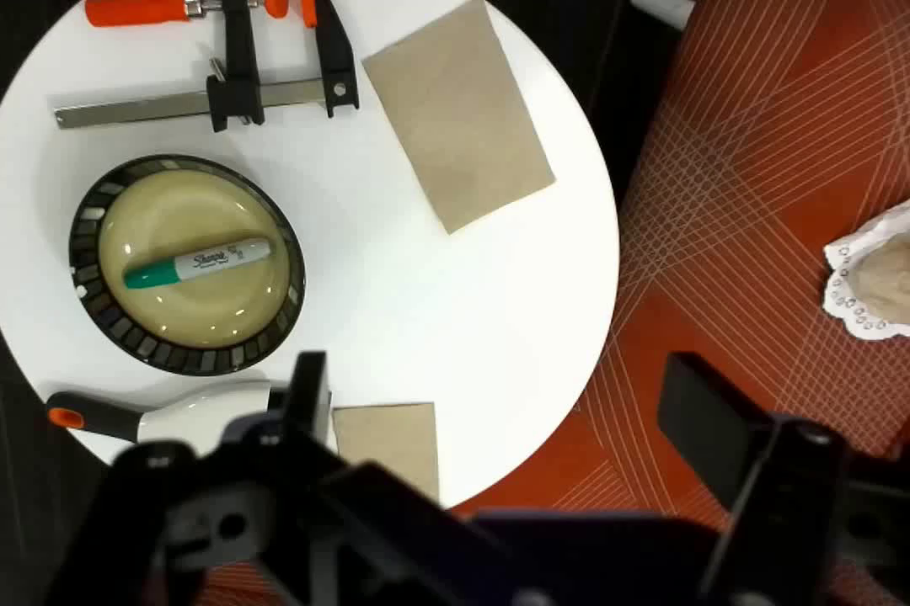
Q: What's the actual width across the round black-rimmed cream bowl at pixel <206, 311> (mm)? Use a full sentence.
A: From the image, the width of the round black-rimmed cream bowl at pixel <206, 311> is estimated at 196 millimetres.
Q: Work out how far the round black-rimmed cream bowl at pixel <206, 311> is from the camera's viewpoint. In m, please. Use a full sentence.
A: The round black-rimmed cream bowl at pixel <206, 311> sits 0.593 metres from the camera.
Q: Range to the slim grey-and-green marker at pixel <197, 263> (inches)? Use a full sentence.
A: The camera is separated from the slim grey-and-green marker at pixel <197, 263> by 21.8 inches.
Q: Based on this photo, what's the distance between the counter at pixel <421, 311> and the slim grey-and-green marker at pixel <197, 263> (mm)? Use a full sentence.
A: A straight line from the counter at pixel <421, 311> to the slim grey-and-green marker at pixel <197, 263> would be 217 millimetres long.
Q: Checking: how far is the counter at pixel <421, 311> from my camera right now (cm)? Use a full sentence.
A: The counter at pixel <421, 311> has a depth from the camera of 61.0 centimetres.
